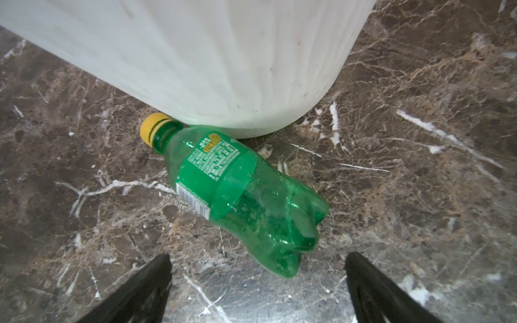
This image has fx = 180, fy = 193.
How far should I advance the hand so its fingertips are level with the green bottle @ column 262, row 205, in millimetres? Answer in a sentence.

I'd say 28 millimeters.

Figure out the three-component gripper-frame offset to the yellow cap. (in millimetres) Reply in plain English.

To get to the yellow cap: 89 millimeters left, 42 millimeters up and 87 millimeters forward.

In the gripper frame, how far must I translate up or down so I'm aligned with the green bottle, in millimetres? Answer in a sentence.

Moving 12 millimeters up aligns it.

